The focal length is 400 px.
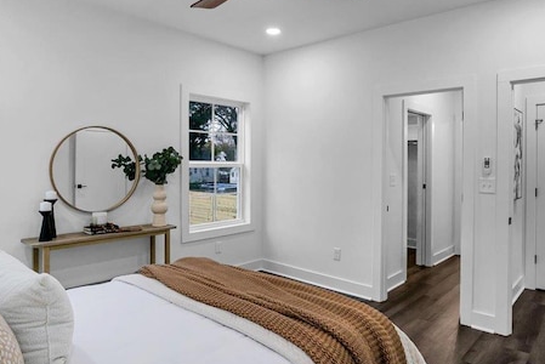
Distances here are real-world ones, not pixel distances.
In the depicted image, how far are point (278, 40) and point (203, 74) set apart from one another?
0.90 m

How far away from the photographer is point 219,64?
174 inches

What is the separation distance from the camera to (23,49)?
307 centimetres

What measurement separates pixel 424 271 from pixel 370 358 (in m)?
3.82

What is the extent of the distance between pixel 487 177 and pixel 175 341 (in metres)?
2.75

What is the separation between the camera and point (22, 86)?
3077 mm

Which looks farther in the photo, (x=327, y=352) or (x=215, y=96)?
(x=215, y=96)

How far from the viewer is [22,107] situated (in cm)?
309

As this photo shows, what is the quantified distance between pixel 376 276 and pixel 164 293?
2.46 m

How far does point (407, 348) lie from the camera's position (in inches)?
69.4

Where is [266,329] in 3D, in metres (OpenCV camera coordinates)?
(-0.02, 0.59, 1.63)

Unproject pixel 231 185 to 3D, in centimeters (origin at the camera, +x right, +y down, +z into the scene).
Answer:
(-49, 3, 481)

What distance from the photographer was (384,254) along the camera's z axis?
155 inches

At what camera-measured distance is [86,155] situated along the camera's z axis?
3455 millimetres

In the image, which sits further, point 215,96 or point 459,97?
point 459,97

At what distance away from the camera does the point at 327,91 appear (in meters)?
4.28

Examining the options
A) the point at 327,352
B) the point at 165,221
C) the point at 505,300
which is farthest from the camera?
the point at 165,221

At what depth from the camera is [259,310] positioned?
1.77 metres

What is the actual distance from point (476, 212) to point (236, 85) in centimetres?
286

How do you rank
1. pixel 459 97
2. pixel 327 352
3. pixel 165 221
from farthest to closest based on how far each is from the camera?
pixel 459 97
pixel 165 221
pixel 327 352

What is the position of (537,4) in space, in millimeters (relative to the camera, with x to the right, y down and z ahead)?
(2014, -1354, 2912)

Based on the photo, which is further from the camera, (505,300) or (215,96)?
(215,96)

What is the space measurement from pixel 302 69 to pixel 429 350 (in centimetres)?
306
